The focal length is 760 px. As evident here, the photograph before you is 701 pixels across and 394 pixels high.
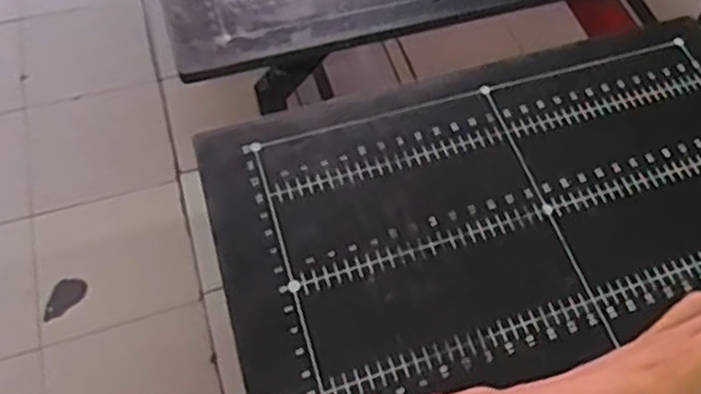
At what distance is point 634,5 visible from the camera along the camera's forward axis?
90.7 centimetres

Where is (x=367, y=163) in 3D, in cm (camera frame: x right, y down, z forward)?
(2.0, -3.5, 76.9)

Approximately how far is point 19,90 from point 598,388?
5.950 ft

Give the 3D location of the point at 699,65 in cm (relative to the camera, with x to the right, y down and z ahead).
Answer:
(39.8, -14.8, 80.8)

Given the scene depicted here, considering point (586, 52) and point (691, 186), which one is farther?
point (586, 52)

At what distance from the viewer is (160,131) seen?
6.004 feet

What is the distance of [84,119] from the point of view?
185.6 cm

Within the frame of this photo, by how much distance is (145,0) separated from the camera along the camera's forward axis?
1960 mm

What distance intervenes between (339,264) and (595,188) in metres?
0.263

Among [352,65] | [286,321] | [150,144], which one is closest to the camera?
[286,321]

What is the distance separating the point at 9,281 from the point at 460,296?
3.930 ft

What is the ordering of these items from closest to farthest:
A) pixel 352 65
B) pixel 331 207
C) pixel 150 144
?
pixel 331 207 → pixel 352 65 → pixel 150 144

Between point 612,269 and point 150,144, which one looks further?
point 150,144

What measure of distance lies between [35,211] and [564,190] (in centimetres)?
130.7

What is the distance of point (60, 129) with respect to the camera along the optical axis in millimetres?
1853

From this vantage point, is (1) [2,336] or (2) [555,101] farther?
(1) [2,336]

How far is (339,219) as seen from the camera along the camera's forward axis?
742 millimetres

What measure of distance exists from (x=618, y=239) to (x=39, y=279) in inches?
49.43

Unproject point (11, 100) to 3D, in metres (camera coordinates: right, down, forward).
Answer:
(-0.772, -0.232, 1.872)

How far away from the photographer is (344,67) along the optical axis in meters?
1.488

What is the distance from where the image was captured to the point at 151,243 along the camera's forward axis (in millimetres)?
1638

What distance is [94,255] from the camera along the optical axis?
64.22 inches

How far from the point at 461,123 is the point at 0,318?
3.710ft
